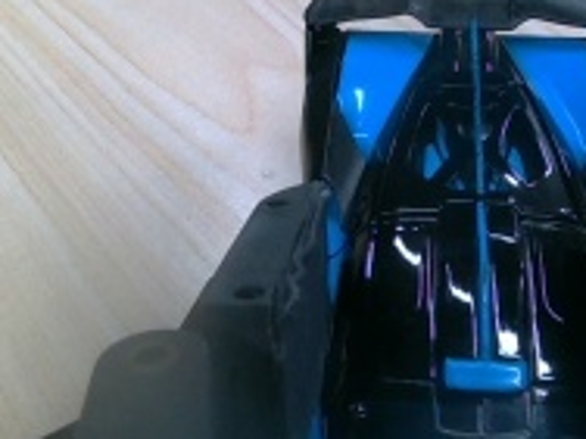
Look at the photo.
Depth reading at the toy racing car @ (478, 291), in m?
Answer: About 0.087 m
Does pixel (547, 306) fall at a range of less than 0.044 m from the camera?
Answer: No
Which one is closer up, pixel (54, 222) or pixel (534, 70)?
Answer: Pixel (534, 70)
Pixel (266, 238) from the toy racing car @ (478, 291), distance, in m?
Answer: About 0.029 m
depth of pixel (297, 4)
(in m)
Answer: About 0.193 m
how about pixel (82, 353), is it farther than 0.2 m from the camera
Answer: No
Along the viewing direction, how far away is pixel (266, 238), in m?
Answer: About 0.081 m
